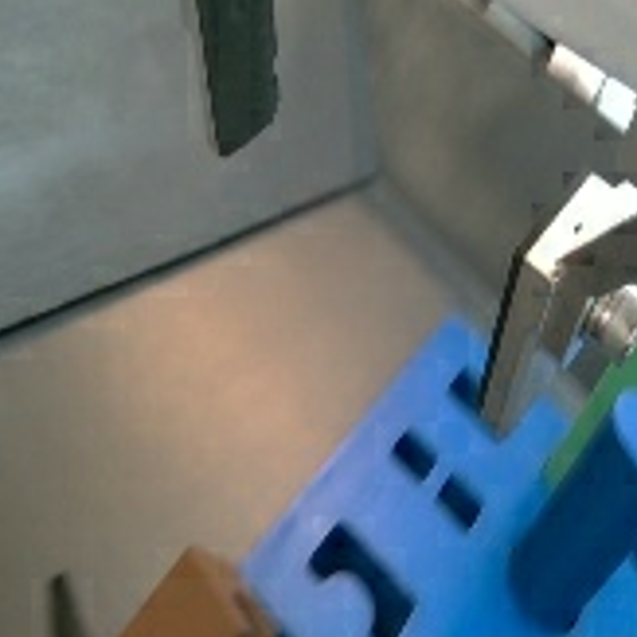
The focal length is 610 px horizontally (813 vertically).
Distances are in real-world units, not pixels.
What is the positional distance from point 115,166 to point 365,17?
0.288 meters

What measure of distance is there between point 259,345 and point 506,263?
0.238 metres

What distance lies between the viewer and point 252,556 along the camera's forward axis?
11.41 inches

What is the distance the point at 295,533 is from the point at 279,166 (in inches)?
11.40

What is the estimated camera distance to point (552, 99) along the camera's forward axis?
0.508 meters

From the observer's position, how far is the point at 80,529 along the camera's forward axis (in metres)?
0.327

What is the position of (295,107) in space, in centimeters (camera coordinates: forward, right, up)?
(54.5, -2.0, 13.9)

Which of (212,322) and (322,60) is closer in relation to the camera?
(212,322)

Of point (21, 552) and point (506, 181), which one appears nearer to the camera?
point (21, 552)

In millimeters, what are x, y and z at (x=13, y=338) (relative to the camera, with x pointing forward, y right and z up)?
(385, -191, -10)

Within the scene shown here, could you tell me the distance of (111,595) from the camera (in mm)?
311

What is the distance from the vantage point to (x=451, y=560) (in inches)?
12.57

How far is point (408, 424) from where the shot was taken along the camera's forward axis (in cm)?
36.7

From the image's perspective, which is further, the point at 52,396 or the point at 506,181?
the point at 506,181

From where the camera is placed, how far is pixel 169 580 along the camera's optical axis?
19.0cm

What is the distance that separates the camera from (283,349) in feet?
1.460

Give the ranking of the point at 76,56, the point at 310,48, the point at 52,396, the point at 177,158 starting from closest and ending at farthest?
1. the point at 52,396
2. the point at 76,56
3. the point at 177,158
4. the point at 310,48

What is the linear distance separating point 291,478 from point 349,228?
0.734 ft

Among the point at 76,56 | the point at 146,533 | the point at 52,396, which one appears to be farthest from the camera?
the point at 76,56

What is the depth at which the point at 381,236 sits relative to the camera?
562mm

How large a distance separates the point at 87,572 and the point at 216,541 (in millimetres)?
69

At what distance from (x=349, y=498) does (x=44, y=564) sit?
0.524ft

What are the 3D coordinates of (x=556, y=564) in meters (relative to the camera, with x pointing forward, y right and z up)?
(0.294, 0.118, -0.092)
